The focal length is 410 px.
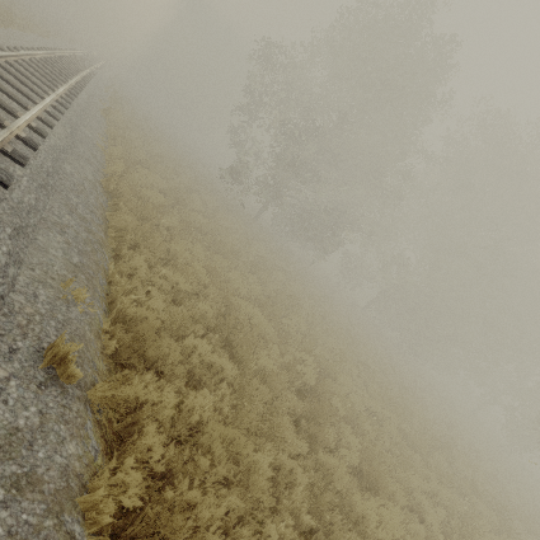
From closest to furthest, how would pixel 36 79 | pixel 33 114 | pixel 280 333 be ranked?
pixel 33 114
pixel 280 333
pixel 36 79

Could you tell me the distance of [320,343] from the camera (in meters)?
14.9

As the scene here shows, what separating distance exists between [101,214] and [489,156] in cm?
3393

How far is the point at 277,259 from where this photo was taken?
76.3ft

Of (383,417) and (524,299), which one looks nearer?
(383,417)

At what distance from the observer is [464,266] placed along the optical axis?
30743 millimetres

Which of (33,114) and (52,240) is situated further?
(33,114)

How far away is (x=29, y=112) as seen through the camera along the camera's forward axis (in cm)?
813

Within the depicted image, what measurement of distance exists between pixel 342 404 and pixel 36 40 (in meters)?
24.7

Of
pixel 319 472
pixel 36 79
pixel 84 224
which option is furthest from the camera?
pixel 36 79

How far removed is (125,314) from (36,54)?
585 inches

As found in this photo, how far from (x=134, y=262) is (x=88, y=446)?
457 cm

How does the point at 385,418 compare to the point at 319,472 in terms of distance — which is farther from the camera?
the point at 385,418

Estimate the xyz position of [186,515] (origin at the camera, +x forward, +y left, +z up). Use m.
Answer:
(3.25, 0.71, -2.07)

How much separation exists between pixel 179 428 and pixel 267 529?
1.47m

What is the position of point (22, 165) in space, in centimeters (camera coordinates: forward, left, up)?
(622, 399, 167)

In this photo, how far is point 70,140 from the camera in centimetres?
1020

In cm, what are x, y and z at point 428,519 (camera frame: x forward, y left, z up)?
(836, -318, -507)

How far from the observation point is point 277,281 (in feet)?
59.1
